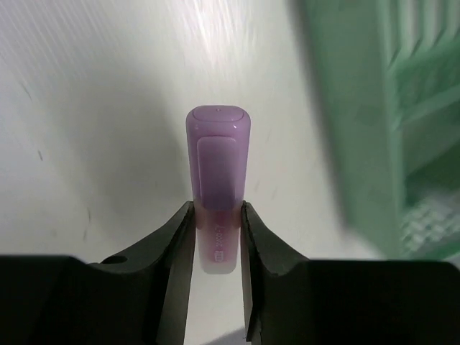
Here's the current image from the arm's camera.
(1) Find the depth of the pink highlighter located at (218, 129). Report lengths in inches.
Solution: Approximately 4.1 inches
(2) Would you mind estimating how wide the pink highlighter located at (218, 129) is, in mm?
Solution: Approximately 22 millimetres
